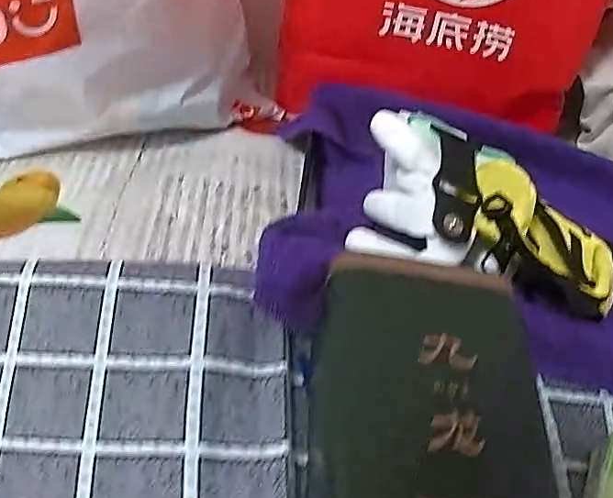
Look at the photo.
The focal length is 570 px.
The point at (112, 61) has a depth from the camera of 12.2 in.
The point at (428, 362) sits 7.3 in from the camera.
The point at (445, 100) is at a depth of 16.7 in.
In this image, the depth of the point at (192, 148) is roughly 15.0 in.
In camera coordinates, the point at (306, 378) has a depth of 9.5 in.
